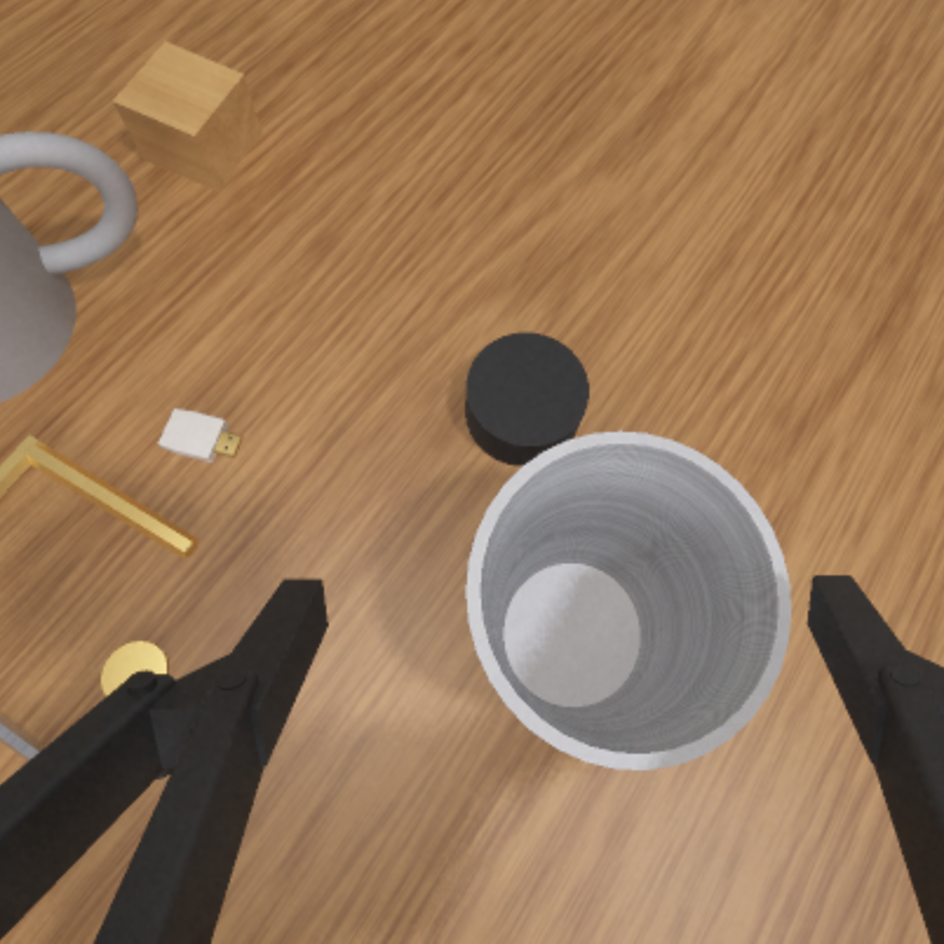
The side offset from the fingertips to the plug located at (x=198, y=435) works out to 12 cm to the left.
Taken left-right from the claw, the coin located at (x=130, y=663) is located 13 cm to the left.
To line the gripper up with the cup located at (x=628, y=599), it needs to move 2 cm to the right.
Relative to the jaws, the side-to-side position of the hex key located at (x=85, y=489) is 16 cm to the left.
